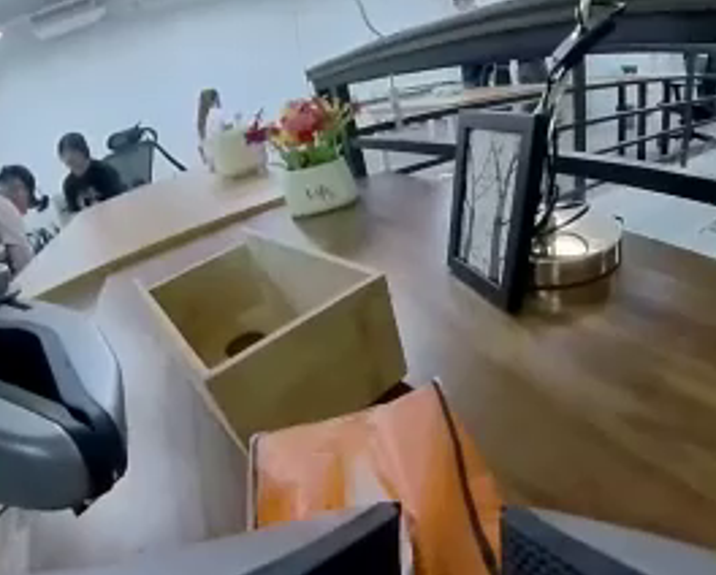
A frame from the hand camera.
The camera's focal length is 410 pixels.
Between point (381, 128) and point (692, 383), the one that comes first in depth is point (692, 383).
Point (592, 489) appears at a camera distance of 6in.
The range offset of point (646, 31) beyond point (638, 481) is 7in.
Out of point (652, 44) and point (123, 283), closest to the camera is point (652, 44).
